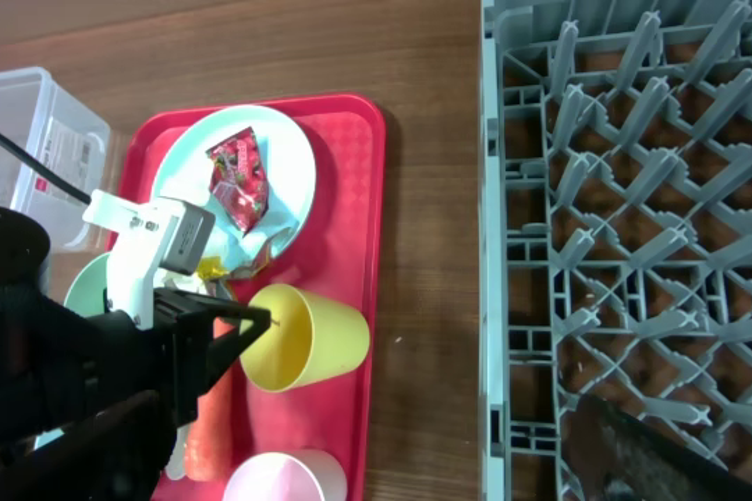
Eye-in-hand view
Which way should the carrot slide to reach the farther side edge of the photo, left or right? right
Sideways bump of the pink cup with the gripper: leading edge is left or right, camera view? left
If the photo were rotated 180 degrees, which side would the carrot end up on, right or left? right
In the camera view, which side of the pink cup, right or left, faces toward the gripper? right
